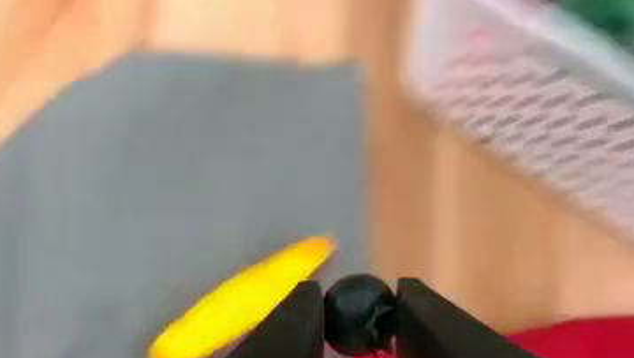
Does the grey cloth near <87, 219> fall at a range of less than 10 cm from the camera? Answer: No
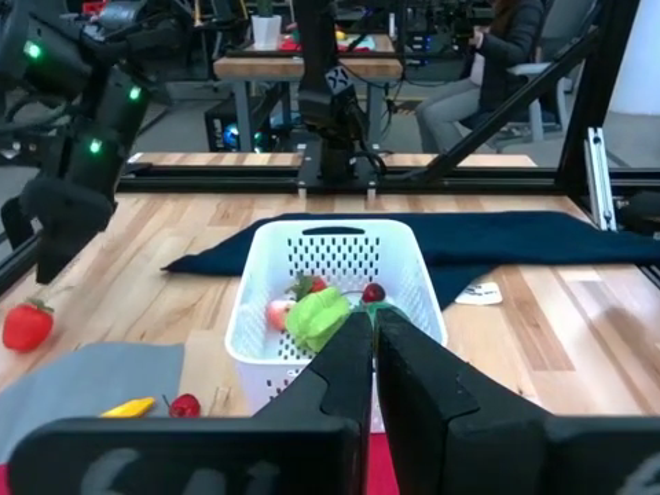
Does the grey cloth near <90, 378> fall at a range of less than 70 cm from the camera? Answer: Yes
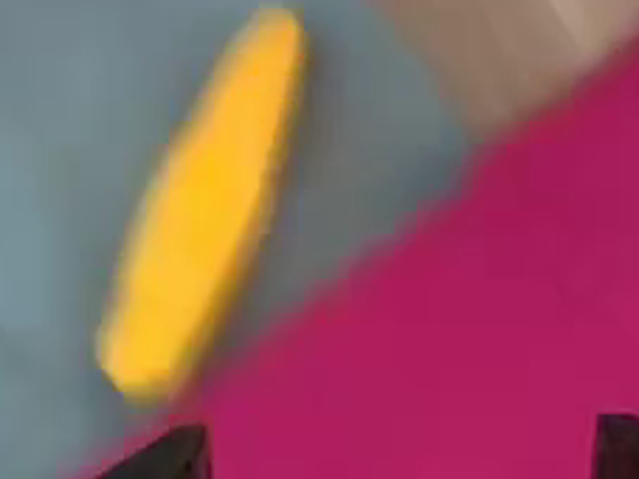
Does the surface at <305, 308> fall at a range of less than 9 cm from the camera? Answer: No
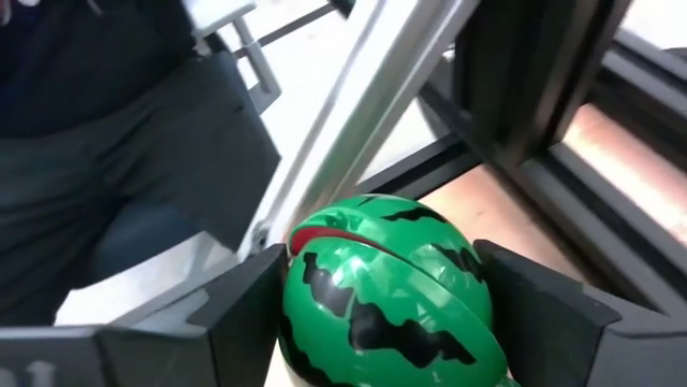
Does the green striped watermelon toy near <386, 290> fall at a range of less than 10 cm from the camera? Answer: Yes
